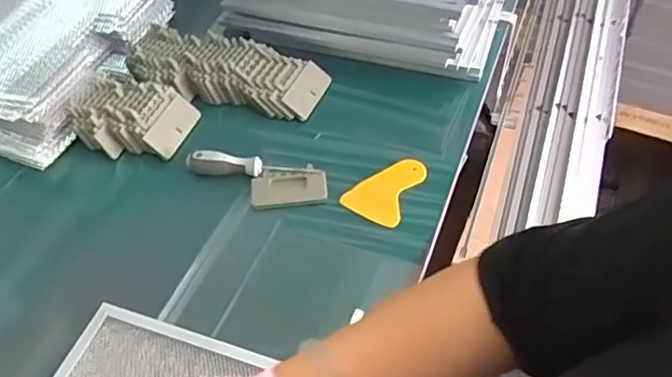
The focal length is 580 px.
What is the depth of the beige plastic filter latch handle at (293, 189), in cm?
68.7
